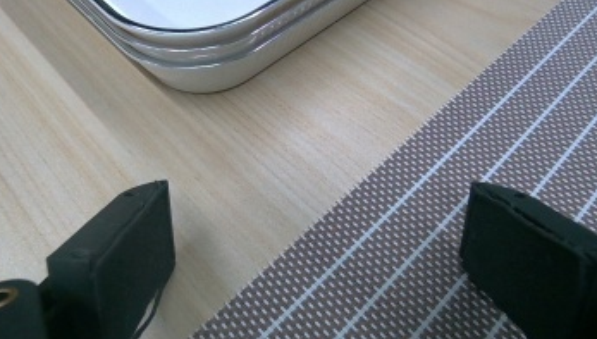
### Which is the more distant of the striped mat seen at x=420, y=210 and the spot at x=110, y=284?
the striped mat seen at x=420, y=210

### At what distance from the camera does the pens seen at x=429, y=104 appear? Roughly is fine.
can't see any pens

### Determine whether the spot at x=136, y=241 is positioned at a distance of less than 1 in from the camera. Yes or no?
no

